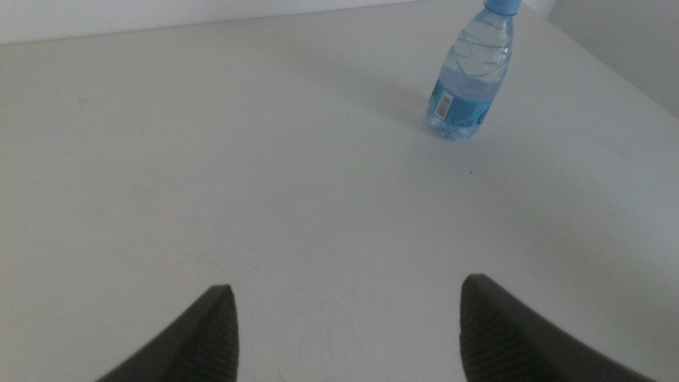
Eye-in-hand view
**Work out how far the gripper fingertips are from the bottle located at (480, 54).
(A) 407 mm
(B) 251 mm**
A

